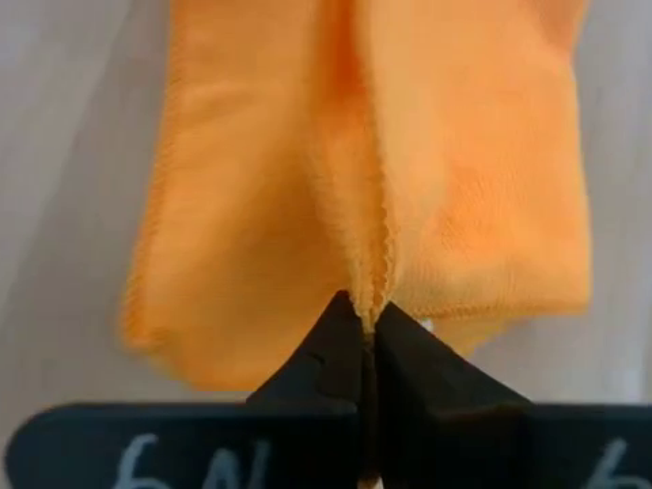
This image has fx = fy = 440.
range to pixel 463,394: 6 centimeters
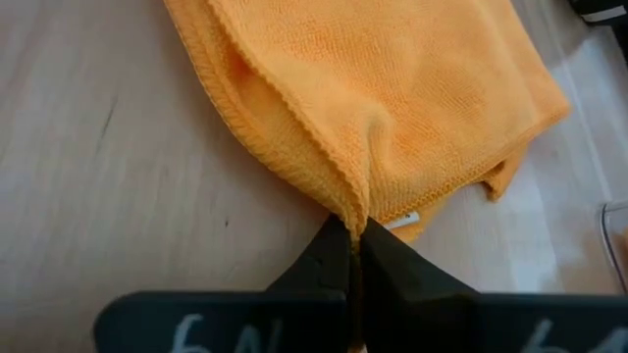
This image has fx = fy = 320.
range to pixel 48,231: 7 centimeters
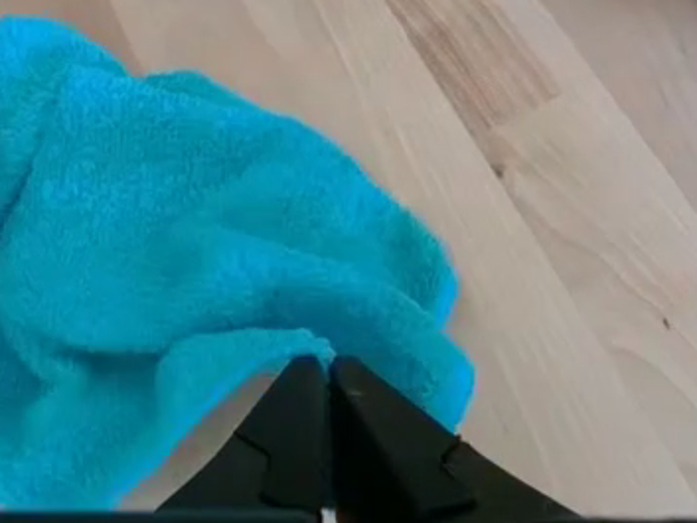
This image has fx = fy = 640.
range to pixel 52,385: 20 centimeters
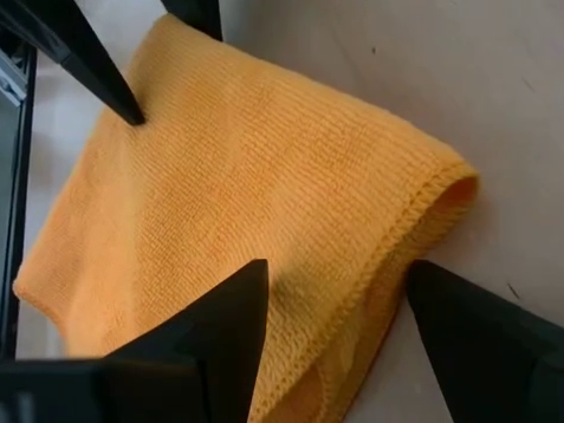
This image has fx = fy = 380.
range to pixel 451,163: 8 centimeters
